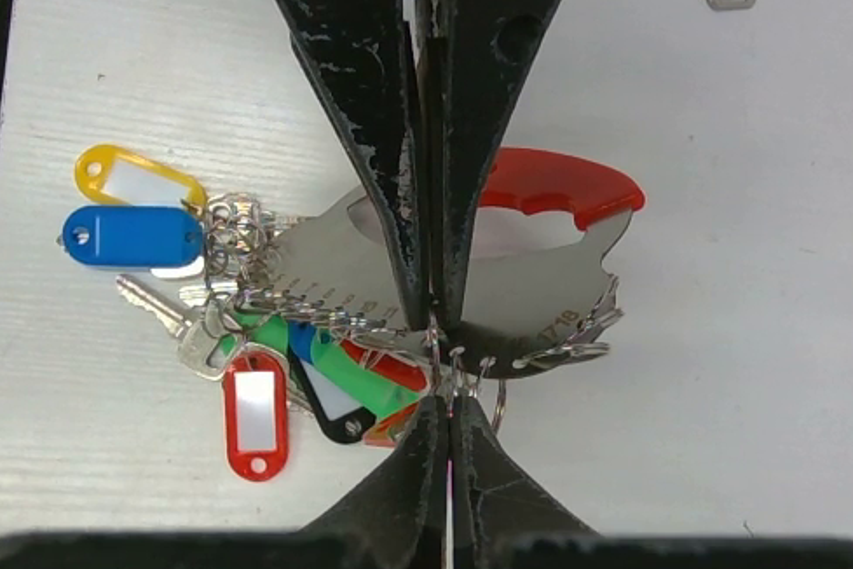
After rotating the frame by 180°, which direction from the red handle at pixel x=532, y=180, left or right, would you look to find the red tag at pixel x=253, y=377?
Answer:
Right
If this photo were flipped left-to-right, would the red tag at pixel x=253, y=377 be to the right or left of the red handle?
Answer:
Right
